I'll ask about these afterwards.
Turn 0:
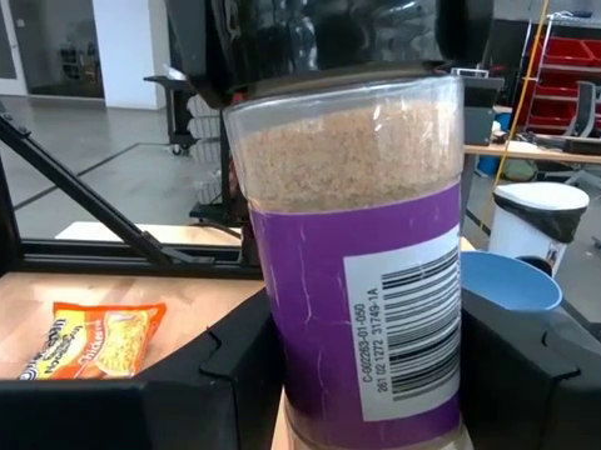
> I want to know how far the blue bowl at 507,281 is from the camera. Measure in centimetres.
52
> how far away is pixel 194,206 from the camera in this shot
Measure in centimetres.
286
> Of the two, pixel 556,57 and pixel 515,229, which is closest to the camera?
pixel 515,229
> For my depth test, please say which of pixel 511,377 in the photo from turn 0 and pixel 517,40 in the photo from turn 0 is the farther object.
pixel 517,40 in the photo from turn 0
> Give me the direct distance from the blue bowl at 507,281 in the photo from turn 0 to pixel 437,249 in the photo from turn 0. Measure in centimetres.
52
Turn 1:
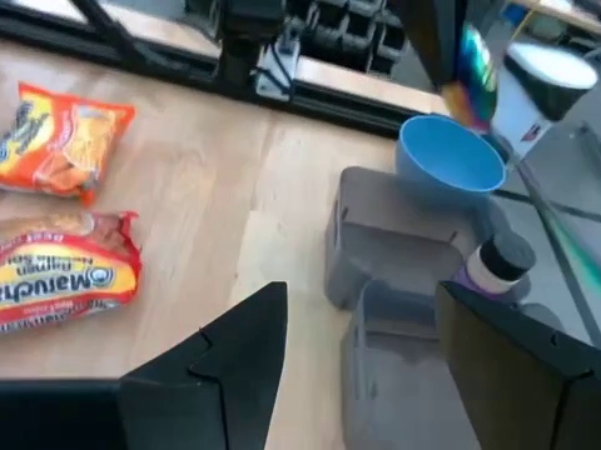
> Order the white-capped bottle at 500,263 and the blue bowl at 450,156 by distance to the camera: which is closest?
white-capped bottle
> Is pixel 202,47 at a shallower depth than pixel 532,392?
No
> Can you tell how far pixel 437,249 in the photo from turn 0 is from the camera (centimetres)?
7
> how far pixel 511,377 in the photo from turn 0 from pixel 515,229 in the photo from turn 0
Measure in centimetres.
211
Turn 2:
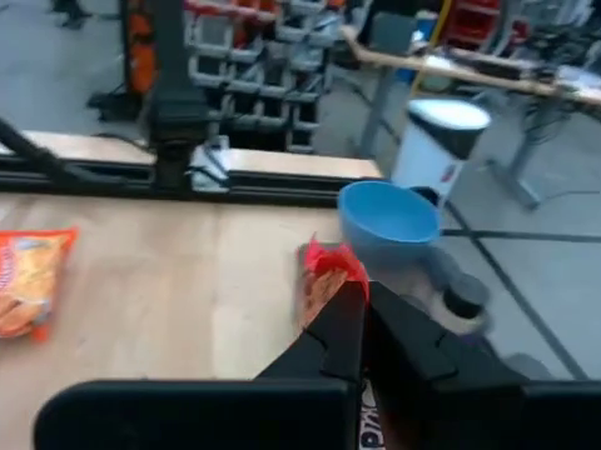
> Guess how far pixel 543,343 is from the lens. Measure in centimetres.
168
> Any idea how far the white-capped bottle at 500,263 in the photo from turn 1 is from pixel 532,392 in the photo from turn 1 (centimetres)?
32
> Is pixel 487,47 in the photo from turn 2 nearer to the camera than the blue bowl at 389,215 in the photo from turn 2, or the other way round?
blue bowl at 389,215 in the photo from turn 2
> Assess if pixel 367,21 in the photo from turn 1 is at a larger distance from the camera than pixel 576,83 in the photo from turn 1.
Yes
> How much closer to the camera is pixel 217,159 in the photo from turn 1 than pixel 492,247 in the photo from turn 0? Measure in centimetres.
156
